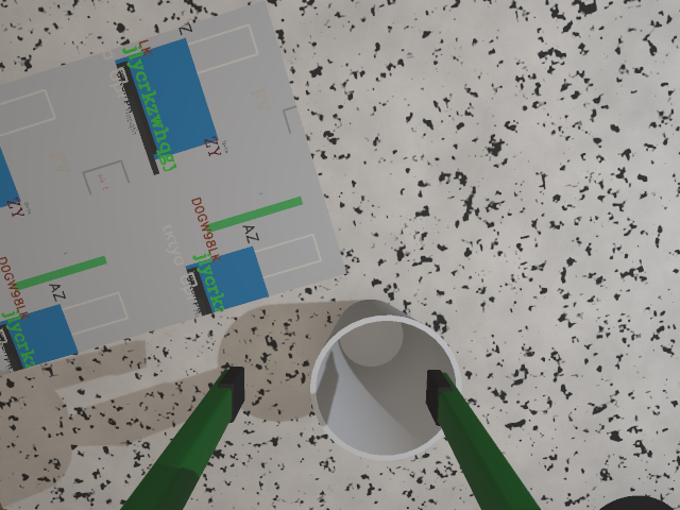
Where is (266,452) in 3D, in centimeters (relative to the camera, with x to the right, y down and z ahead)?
(-6.1, 16.3, 27.9)

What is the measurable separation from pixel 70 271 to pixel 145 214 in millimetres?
75

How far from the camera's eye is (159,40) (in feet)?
0.819

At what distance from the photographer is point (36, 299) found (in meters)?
0.267

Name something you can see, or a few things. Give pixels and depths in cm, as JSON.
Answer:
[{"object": "cup", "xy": [379, 381], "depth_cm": 24.7}]

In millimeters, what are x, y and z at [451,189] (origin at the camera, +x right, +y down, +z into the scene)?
(85, -50, 260)

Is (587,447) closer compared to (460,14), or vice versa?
(460,14)

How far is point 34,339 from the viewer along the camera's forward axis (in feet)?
0.887

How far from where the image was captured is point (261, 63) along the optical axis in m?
0.251

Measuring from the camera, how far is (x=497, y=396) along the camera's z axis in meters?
0.275

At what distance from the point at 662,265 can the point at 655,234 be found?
0.083 ft

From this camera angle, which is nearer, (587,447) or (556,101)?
(556,101)

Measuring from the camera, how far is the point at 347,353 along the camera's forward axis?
0.267m

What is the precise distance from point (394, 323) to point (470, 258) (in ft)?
0.255

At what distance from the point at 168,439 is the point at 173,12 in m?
0.332

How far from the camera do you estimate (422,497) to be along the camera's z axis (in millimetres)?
283

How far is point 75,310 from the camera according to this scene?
26.8 centimetres
